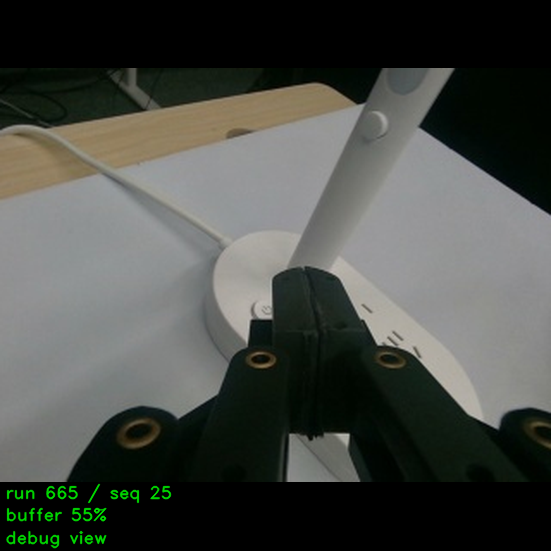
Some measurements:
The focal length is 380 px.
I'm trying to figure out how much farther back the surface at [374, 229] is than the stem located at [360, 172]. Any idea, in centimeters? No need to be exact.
The difference in camera distance, the surface at [374, 229] minus the stem located at [360, 172], is 19 cm.
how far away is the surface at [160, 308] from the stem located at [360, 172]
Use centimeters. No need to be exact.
A straight line from the stem located at [360, 172] to the surface at [160, 308] would be 14 cm long.
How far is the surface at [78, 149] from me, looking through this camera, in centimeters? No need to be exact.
Seen from the camera, the surface at [78, 149] lies at a depth of 30 cm.
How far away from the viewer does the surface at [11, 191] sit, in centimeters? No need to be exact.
Looking through the camera, the surface at [11, 191] is about 27 cm away.
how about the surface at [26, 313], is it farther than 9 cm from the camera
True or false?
true
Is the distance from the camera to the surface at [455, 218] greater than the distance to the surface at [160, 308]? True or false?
true
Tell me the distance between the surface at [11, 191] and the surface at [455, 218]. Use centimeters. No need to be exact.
From the surface at [11, 191] to the surface at [455, 218] it is 40 cm.
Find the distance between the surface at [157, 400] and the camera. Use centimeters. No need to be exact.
The surface at [157, 400] appears at a camera distance of 19 cm.
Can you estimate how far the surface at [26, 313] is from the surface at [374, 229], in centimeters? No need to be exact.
The vector from the surface at [374, 229] to the surface at [26, 313] has a length of 27 cm.
